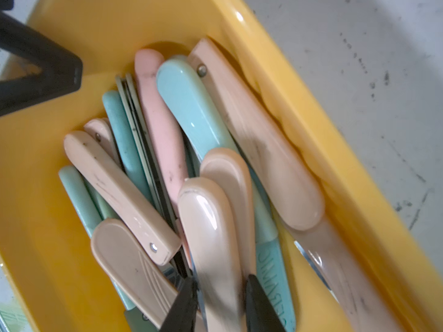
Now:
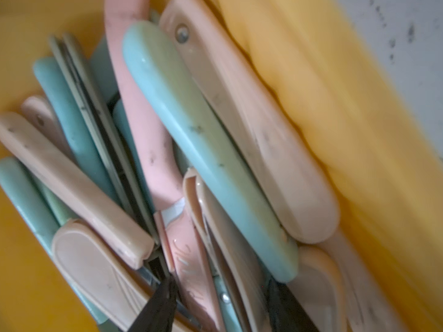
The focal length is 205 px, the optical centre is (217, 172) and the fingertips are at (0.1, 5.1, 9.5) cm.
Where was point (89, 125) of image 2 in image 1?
[137, 143]
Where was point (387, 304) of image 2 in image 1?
[376, 295]
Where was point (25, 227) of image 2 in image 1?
[79, 221]
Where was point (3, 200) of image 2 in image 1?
[63, 200]
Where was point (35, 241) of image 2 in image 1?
[85, 233]
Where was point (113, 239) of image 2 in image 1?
[147, 234]
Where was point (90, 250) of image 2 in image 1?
[127, 242]
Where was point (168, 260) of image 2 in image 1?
[187, 256]
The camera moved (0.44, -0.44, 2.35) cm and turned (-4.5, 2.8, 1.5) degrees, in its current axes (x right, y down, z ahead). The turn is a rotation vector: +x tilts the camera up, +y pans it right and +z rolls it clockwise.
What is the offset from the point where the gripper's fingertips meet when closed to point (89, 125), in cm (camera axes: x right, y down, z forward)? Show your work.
Same point in image 1: (137, 143)
Lens distortion: small
Corrected for the turn = (137, 143) rotated by (4.5, -2.8, -1.5) degrees = (123, 128)
Parallax in x = 123 - 89 = 34 px
Pixels from centre = 123 - 217 = -94 px
Depth = (focal length × move right - pixels from centre × move ahead) / parallax = (205 × 0.44 - (-94) × 2.35) / 34 = (90.2 - (-220.9)) / 34 = 311.1 / 34 = 9.2 cm
Right of the camera ≈ -5.7 cm
Down from the camera ≈ -1.9 cm
Offset = (right, down, depth) - fingertips = (-5.7, -1.9, 9.2) - (0.1, 5.1, 9.5) = (-5.8, -7.0, -0.3) cm
Between the fingers? no
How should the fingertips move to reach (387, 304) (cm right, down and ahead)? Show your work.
Same point in image 1: (376, 295)
Lens distortion: small
Corrected for the turn = (376, 295) rotated by (4.5, -2.8, -1.5) degrees = (357, 267)
Parallax in y = 267 - 304 = -37 px
Pixels from centre = 267 - 172 = 95 px
Depth = (focal length × move down - pixels from centre × move ahead) / parallax = (205 × (-0.44) - 95 × 2.35) / (-37) = (-90.2 - 223.25) / (-37) = -313.45 / (-37) = 8.5 cm
Right of the camera ≈ 7.0 cm
Down from the camera ≈ 5.1 cm
Offset = (right, down, depth) - fingertips = (7.0, 5.1, 8.5) - (0.1, 5.1, 9.5) = (6.9, 0.0, -1.0) cm
Between the fingers? no
